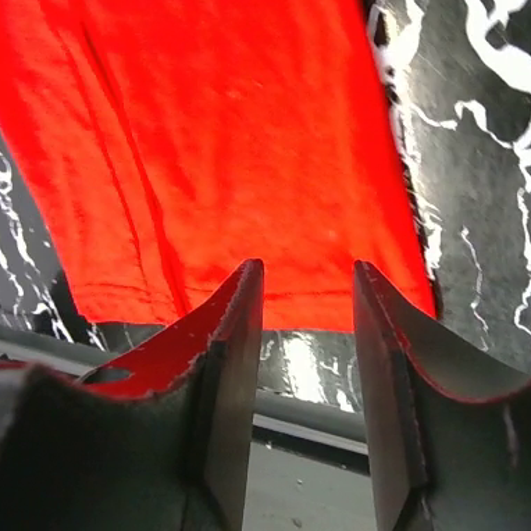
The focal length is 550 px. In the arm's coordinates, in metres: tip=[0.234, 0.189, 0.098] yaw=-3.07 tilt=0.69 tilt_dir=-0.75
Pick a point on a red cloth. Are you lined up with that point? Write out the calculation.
Red cloth: at (157, 20)
Spot straight below the gripper: (414, 178)
Error right in the picture ≈ -0.122 m
Error up in the picture ≈ 0.059 m
Picture right, in the arm's axes = (cos(yaw), sin(yaw)) = (cos(-3.07), sin(-3.07)) = (-0.997, -0.072)
Picture up, in the arm's axes = (-sin(yaw), cos(yaw)) = (0.072, -0.997)
Move = error right * picture right + error up * picture up = -0.122 * (-0.997, -0.072) + 0.059 * (0.072, -0.997) = (0.126, -0.050) m
New position = tip + move = (0.234, 0.189) + (0.126, -0.050) = (0.360, 0.139) m
Distance to move = sqrt(0.126^2 + (-0.050)^2) = 0.136 m
Lined up (within 0.02 m)? 0.136 >= 0.02, so no
